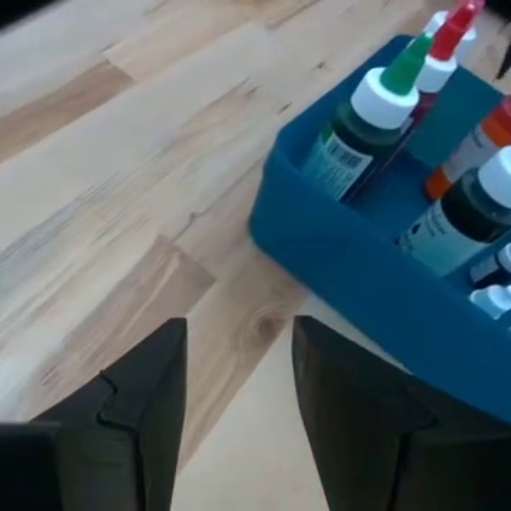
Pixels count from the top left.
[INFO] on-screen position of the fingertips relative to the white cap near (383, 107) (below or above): below
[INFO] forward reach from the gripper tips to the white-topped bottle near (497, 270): 16.8 cm
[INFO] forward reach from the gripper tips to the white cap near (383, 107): 13.0 cm
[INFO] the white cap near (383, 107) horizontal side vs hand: right
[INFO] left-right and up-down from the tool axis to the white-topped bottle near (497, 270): 17.2 cm right, 4.7 cm down
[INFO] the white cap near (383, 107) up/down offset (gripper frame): 4.9 cm up
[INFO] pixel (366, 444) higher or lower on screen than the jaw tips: lower
